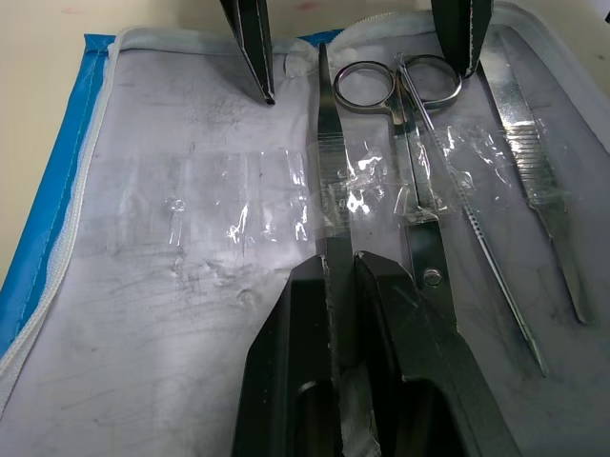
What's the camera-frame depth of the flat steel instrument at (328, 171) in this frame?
11.9 cm

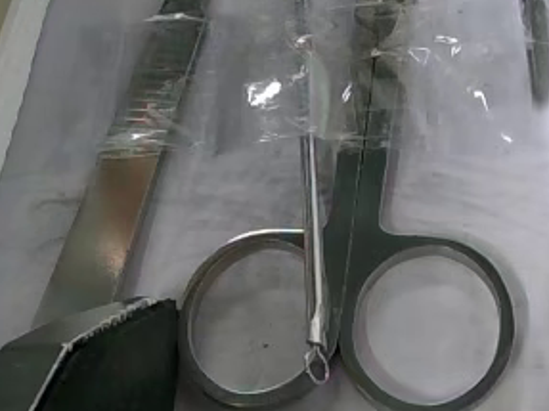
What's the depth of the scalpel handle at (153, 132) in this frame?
13.0 cm

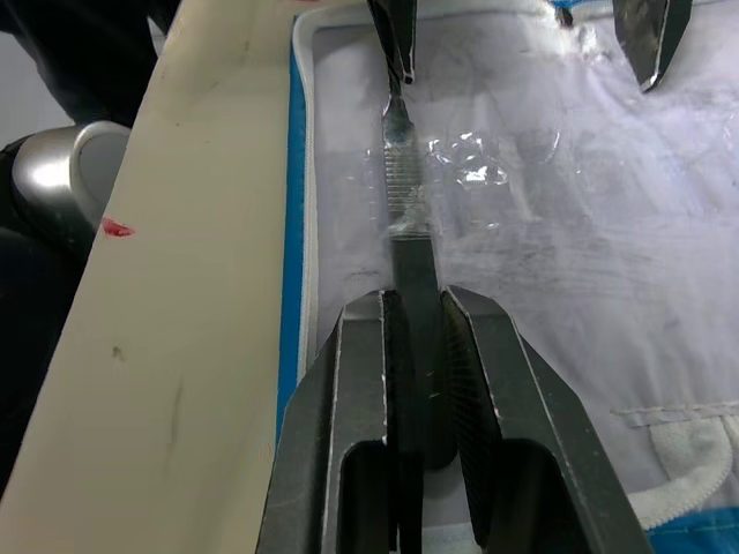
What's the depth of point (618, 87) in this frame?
14.1 cm

